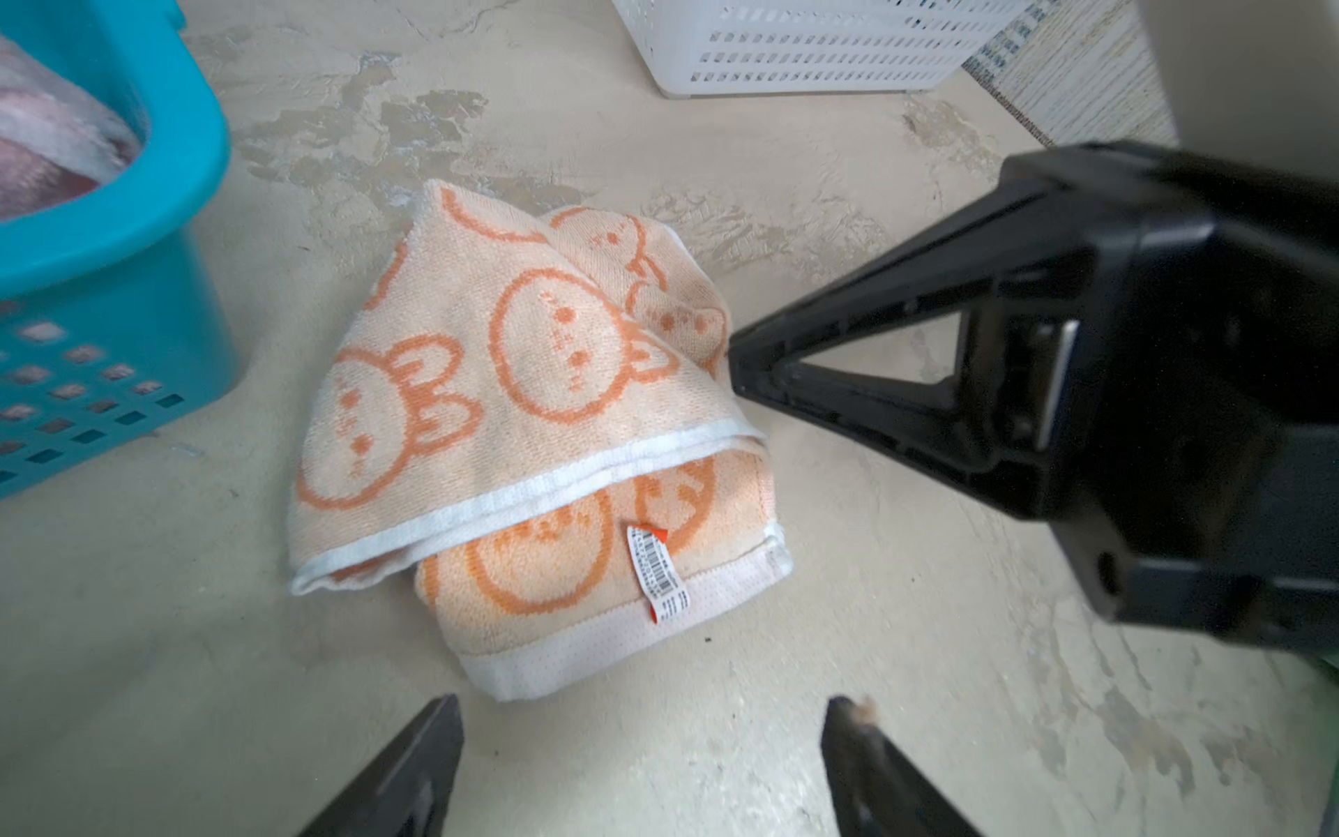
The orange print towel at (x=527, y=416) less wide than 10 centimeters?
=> Nope
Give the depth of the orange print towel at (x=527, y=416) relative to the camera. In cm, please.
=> 15 centimeters
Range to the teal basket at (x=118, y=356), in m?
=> 0.13 meters
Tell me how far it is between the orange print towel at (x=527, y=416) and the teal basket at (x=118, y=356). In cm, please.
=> 11 centimeters
